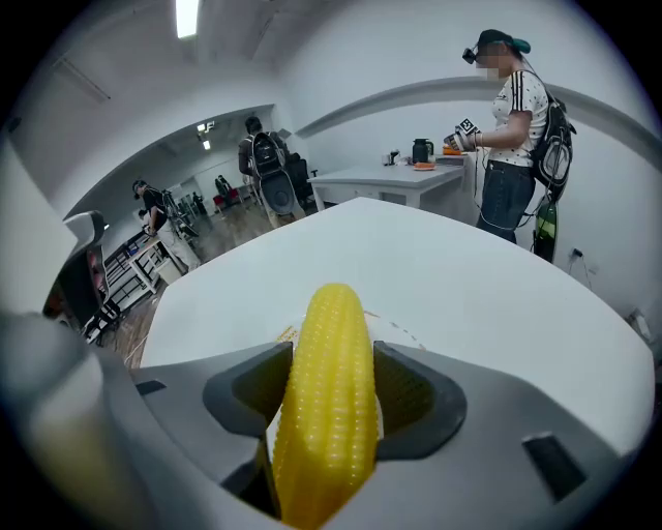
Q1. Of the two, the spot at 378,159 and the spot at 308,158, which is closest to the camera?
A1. spot at 378,159

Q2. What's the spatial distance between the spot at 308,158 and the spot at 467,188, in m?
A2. 2.71

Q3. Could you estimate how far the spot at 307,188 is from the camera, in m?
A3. 2.65

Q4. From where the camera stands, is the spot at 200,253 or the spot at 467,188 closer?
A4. spot at 467,188

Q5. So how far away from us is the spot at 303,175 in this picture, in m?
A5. 2.58

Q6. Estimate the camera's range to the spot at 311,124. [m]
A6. 2.03

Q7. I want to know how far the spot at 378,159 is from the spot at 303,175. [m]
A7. 1.43

